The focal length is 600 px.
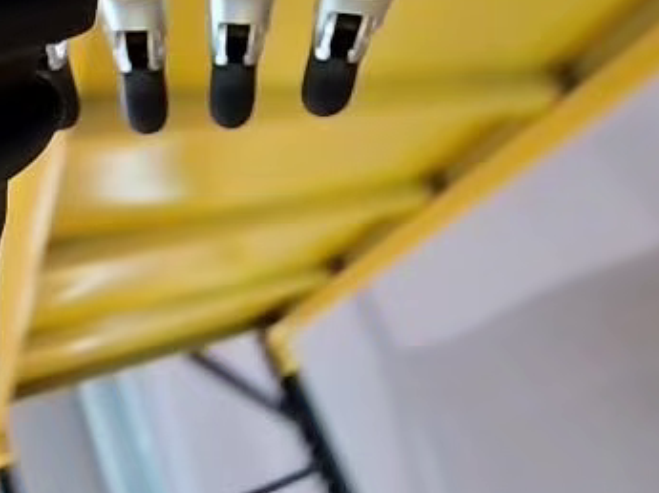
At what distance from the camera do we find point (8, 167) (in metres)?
0.056

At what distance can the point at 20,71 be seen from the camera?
57 millimetres

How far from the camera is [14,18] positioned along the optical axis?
5.0cm

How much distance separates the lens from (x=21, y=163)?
5.7 centimetres

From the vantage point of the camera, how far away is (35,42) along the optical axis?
0.053 meters

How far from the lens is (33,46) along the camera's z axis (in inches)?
2.13
